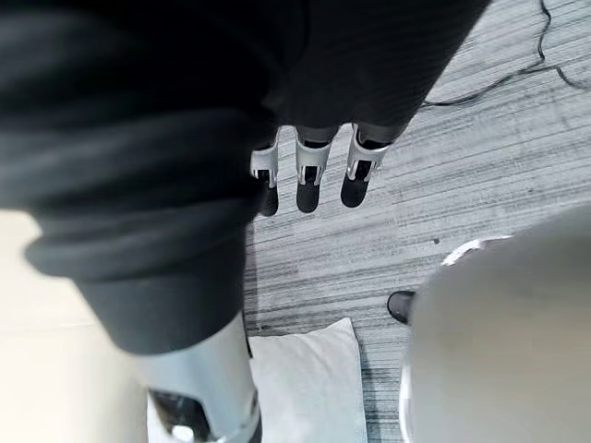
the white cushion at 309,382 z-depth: 56.2 cm
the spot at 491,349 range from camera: 9.8 cm
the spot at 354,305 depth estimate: 57.8 cm
